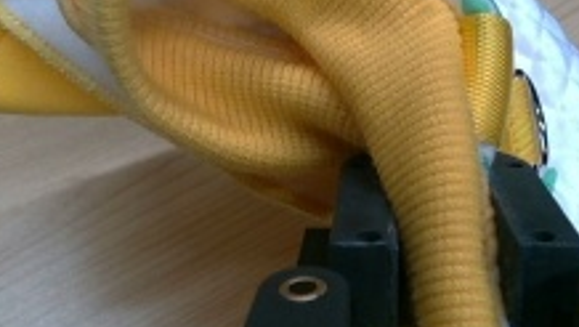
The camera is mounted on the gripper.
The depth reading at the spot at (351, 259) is 77 millimeters.
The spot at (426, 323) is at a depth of 80 millimeters.
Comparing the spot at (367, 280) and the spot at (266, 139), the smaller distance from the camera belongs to the spot at (367, 280).
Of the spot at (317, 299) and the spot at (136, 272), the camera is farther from the spot at (136, 272).
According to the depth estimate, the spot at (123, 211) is 212 millimeters from the camera.
